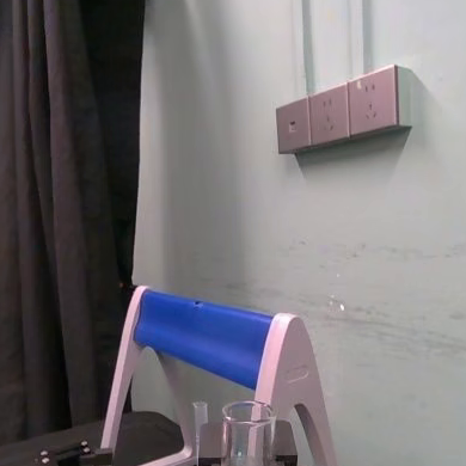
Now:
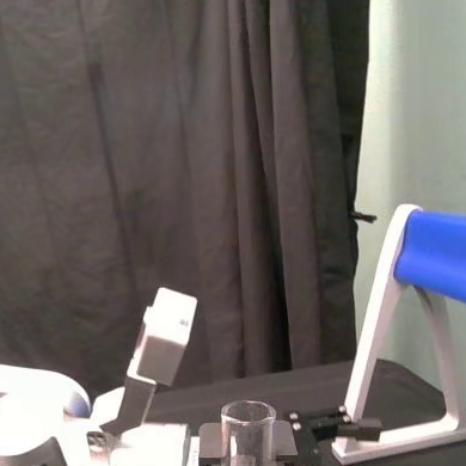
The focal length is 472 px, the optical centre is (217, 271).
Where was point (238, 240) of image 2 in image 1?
[21, 312]
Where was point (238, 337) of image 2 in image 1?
[21, 406]
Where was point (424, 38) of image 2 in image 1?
[181, 149]
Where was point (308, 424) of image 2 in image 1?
[55, 458]
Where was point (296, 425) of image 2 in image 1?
[45, 460]
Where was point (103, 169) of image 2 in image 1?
out of view
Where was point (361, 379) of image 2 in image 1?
[112, 422]
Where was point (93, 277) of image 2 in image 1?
out of view
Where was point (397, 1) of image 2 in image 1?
[161, 117]
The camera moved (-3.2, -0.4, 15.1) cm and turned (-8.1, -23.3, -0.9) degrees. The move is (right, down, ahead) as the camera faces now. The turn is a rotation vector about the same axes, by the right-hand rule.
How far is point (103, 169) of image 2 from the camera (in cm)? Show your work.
Same point in image 1: out of view, so can't triangulate
Estimated depth ≈ 111.5 cm
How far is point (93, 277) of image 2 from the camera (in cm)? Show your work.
Same point in image 1: out of view, so can't triangulate
Estimated depth ≈ 116.3 cm
